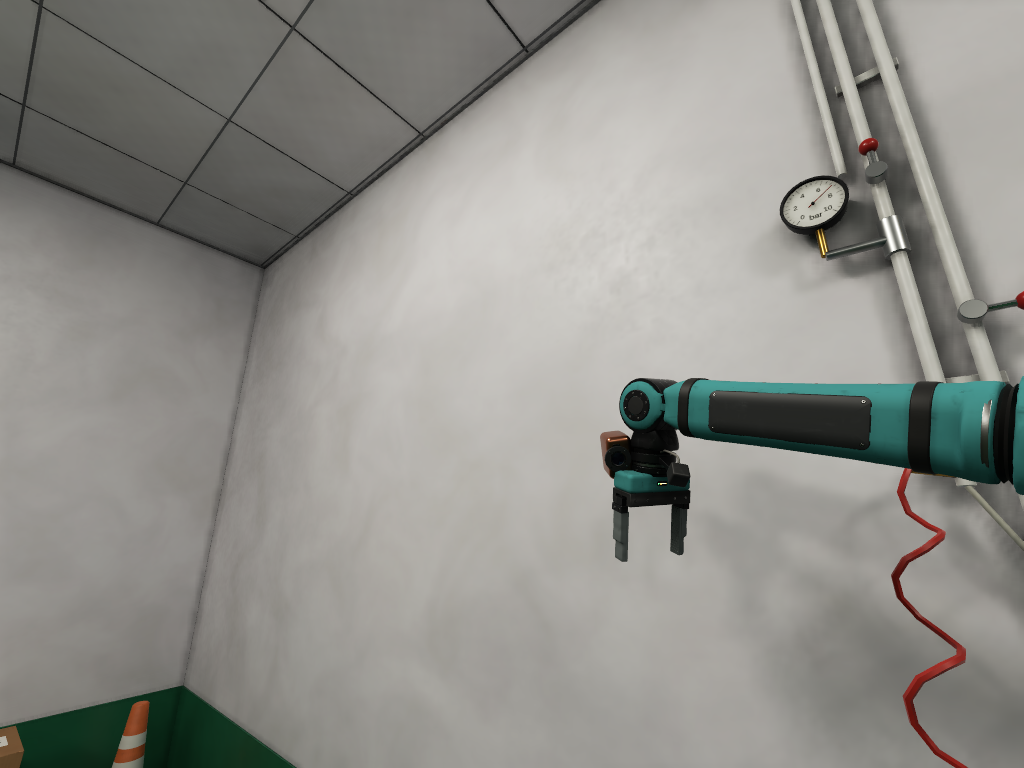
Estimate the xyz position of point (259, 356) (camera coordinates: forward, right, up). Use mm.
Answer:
(2743, -1575, 172)

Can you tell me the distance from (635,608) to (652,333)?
2.048ft

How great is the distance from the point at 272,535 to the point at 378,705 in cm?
104.9

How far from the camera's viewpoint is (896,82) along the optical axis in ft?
2.734

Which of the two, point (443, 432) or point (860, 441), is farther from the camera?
point (443, 432)

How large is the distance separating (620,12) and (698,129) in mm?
619

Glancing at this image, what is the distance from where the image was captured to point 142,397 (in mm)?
2418

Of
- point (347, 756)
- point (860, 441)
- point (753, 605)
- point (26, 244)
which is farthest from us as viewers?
point (26, 244)

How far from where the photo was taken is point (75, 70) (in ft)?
5.674

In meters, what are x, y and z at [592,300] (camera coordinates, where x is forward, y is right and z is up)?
(1.210, 0.222, 0.230)

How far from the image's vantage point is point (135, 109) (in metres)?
1.893

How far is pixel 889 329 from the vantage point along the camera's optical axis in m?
0.781

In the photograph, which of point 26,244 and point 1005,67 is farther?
point 26,244

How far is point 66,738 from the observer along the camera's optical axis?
6.488ft

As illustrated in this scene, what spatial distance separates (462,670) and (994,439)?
123.4 cm

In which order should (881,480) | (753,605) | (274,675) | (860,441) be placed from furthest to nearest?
(274,675), (753,605), (881,480), (860,441)

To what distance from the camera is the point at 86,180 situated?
7.515 feet

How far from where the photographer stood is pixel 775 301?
0.912 metres

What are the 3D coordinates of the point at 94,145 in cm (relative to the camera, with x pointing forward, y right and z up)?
(207.6, -197.1, 112.6)

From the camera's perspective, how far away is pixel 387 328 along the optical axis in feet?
6.093

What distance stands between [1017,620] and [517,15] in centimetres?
198.2

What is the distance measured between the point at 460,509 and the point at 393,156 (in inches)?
68.07
